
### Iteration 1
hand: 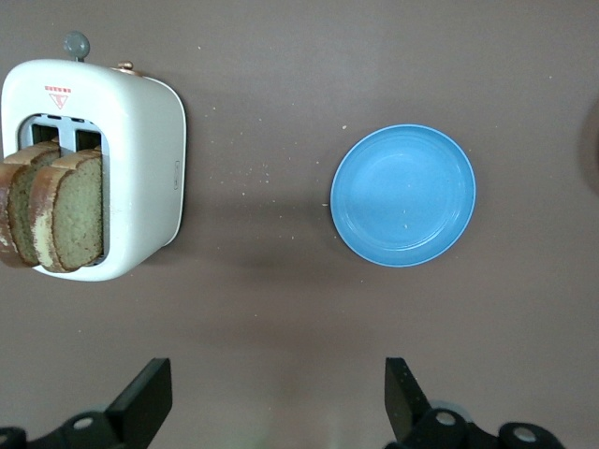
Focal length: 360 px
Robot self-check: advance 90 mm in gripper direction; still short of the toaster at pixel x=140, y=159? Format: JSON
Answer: {"result": true}
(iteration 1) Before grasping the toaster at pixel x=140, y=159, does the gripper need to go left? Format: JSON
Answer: {"result": true}

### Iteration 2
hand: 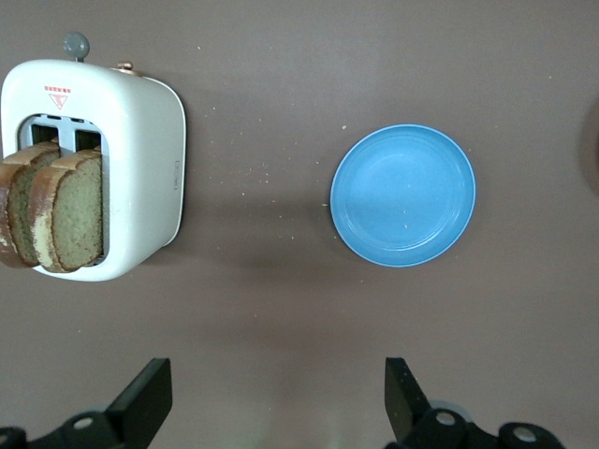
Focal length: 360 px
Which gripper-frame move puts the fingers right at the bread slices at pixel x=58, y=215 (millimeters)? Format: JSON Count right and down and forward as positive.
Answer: {"right_mm": -193, "down_mm": -61, "forward_mm": 141}
